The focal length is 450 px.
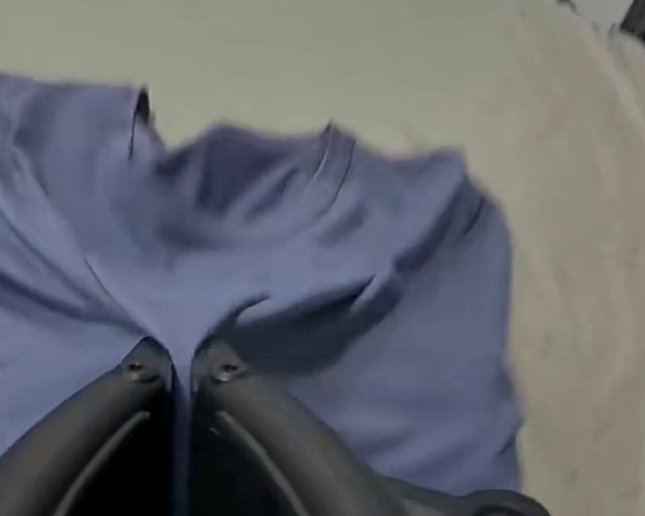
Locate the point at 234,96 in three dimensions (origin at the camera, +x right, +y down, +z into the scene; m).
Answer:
(-0.063, -0.120, 0.317)

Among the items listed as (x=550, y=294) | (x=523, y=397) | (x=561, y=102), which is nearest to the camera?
(x=523, y=397)

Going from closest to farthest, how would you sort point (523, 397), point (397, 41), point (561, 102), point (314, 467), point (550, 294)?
point (314, 467), point (523, 397), point (550, 294), point (397, 41), point (561, 102)

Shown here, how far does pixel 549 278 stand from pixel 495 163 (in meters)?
0.113

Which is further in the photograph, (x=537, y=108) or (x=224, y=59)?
(x=537, y=108)

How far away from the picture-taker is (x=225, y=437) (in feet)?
0.273

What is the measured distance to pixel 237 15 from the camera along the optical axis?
1.264 feet

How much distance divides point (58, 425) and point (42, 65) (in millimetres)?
313

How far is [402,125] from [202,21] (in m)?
0.203

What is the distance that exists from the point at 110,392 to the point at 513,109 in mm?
487

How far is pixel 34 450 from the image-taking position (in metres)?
0.061

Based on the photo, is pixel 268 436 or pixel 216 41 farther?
pixel 216 41

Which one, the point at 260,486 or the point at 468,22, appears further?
the point at 468,22

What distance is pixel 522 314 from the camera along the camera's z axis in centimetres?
29.9

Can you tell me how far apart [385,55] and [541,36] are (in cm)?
41.5

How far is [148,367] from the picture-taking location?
91mm

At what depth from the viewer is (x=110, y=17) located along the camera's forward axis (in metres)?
0.324

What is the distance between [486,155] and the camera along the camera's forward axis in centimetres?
38.5

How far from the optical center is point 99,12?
0.324 m

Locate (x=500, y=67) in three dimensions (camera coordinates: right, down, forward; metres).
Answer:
(0.233, -0.216, 0.511)

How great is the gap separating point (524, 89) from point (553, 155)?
11.7cm

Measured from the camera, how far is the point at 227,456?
0.084m

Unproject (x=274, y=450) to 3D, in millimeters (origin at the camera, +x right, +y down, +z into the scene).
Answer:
(-6, 33, 75)
